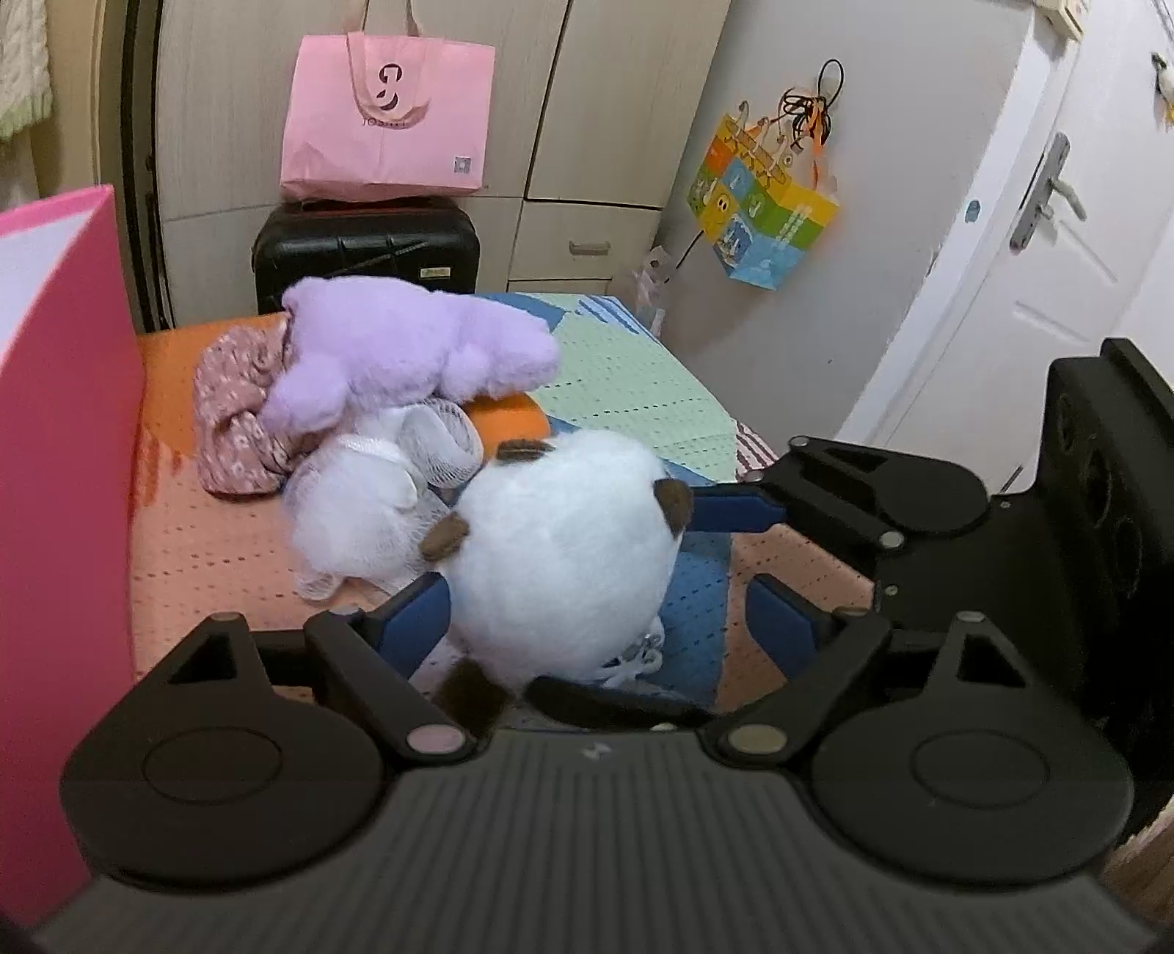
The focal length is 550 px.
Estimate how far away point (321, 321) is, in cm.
16.0
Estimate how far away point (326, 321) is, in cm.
16.0
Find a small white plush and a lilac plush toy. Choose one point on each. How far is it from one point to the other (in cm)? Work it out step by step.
Small white plush: at (556, 551), depth: about 13.9 cm
Lilac plush toy: at (373, 343), depth: about 16.1 cm
Difference across the image: about 8.5 cm
Depth difference = 16.1 - 13.9 = 2.2 cm
Distance = sqrt(difference across the image^2 + depth difference^2) = sqrt(8.5^2 + 2.2^2) = 8.8 cm
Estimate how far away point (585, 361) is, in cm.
32.4
